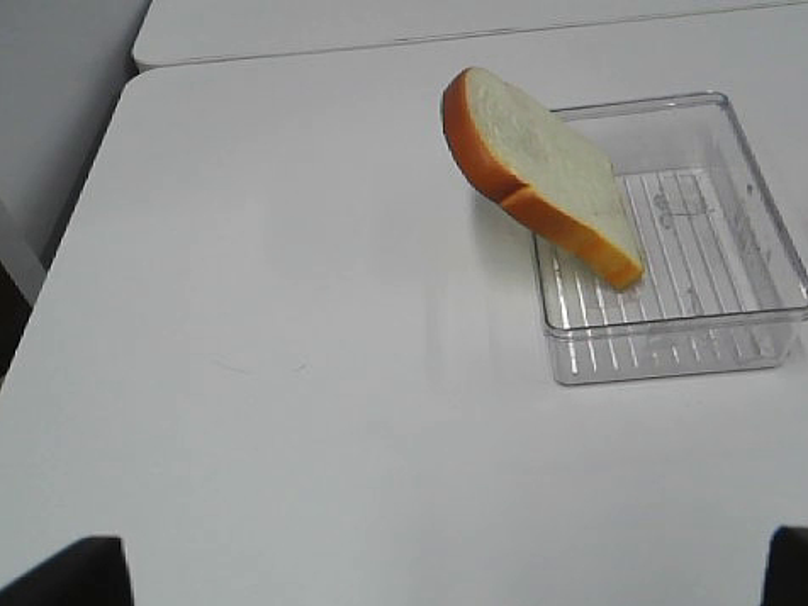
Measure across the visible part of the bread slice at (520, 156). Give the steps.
Actual size ≈ 13.9 cm
Edges: (443, 98), (639, 245)
Apparent size = √((639 − 443)² + (245 − 98)²) = 245 px
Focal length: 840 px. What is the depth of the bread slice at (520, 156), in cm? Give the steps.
Depth = focal length × actual size ÷ apparent size = 840 × 13.9 ÷ 245 = 47.7 cm
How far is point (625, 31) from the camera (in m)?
0.666
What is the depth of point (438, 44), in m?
0.679
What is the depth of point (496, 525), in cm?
39.7
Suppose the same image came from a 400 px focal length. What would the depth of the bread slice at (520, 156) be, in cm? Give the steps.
Depth = focal length × actual size ÷ apparent size = 400 × 13.9 ÷ 245 = 22.7 cm
